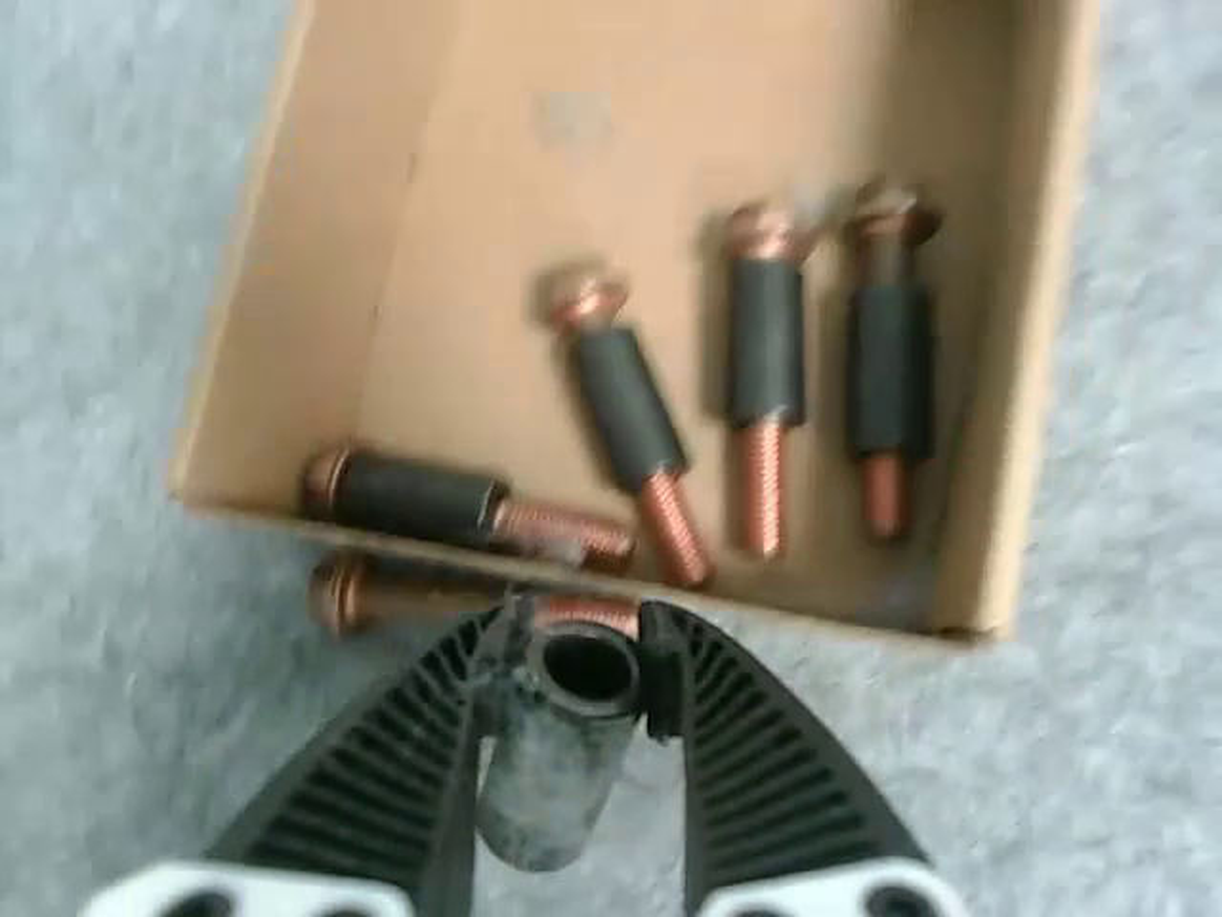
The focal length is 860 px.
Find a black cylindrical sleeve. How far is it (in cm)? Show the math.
Pixel: (631, 415)
Opposite edges: (593, 330), (654, 473)
Apparent size = √((654 - 593)² + (473 - 330)²) = 155 px
True size ≈ 3.4 cm
Depth = focal length × true size / apparent size = 860 × 3.4 / 155 = 18.9 cm
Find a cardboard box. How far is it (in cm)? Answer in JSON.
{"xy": [455, 148], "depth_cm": 22.2}
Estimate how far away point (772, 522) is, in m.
0.18
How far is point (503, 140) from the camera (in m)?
0.22
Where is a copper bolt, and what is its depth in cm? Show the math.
Pixel: (583, 539)
Opposite edges: (492, 518), (632, 550)
Apparent size = √((632 - 492)² + (550 - 518)²) = 144 px
True size ≈ 3.1 cm
Depth = focal length × true size / apparent size = 860 × 3.1 / 144 = 18.5 cm
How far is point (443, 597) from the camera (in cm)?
19.2
